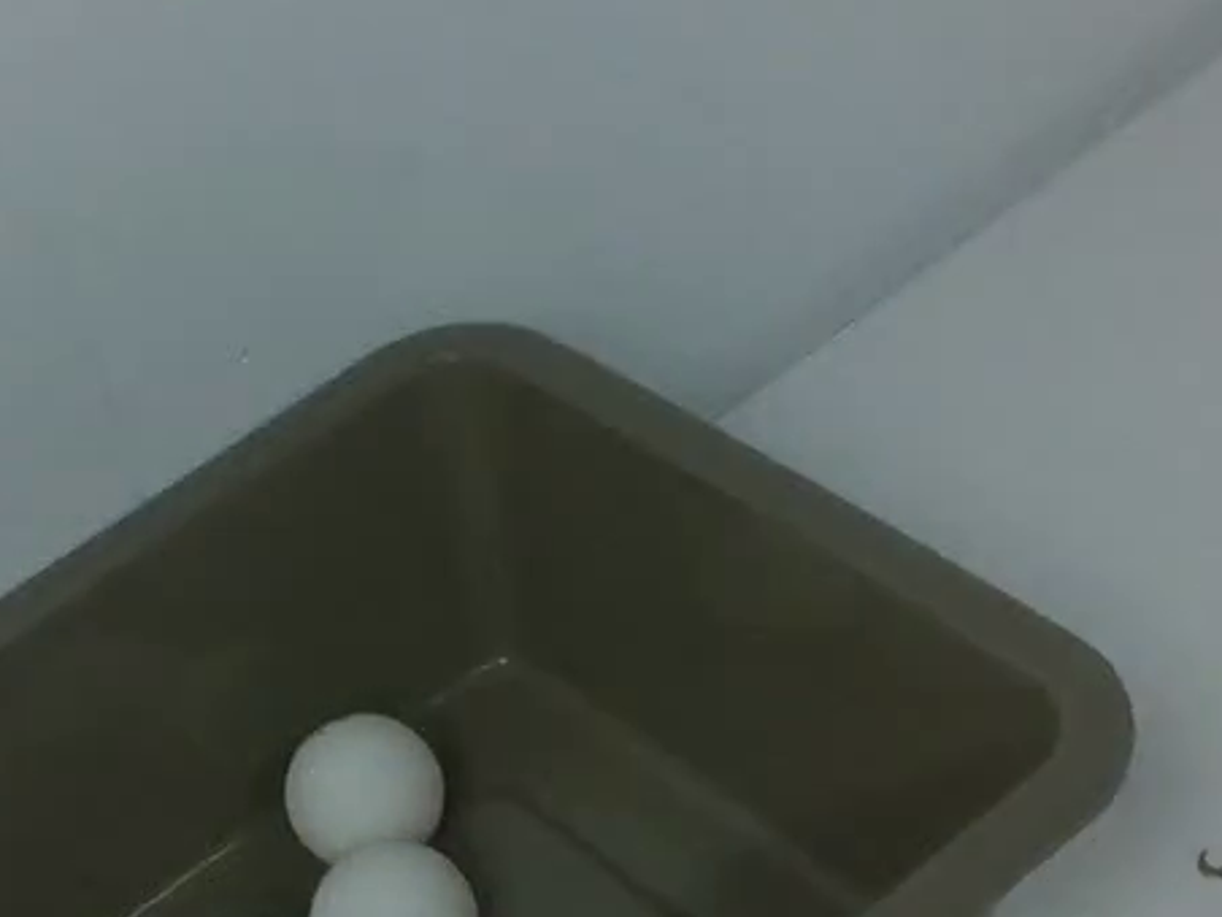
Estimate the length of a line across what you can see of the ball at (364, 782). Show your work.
Real size ≈ 3.7 cm
Edges: (287, 800), (438, 766)
Size in the image = √((438 − 287)² + (800 − 766)²) = 155 px
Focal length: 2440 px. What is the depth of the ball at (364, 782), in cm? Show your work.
Depth = focal length × real size / size in the image = 2440 × 3.7 / 155 = 58.2 cm
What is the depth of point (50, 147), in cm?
52.8
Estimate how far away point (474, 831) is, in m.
0.610
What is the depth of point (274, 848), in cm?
62.3
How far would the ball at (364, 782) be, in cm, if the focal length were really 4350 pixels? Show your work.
Depth = focal length × real size / size in the image = 4350 × 3.7 / 155 = 103.8 cm
